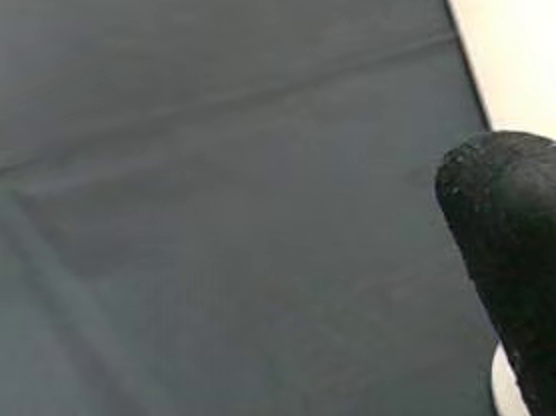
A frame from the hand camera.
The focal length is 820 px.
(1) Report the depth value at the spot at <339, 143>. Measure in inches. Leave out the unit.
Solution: 10.6
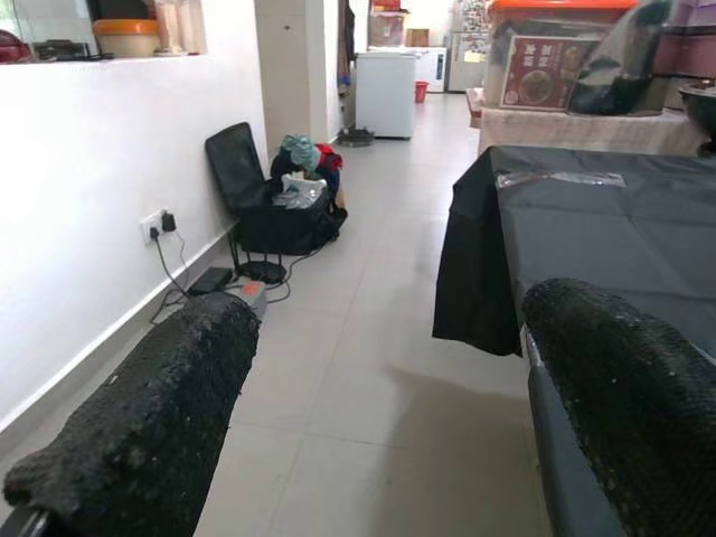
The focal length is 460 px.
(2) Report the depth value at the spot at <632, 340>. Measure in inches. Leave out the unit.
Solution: 2.8
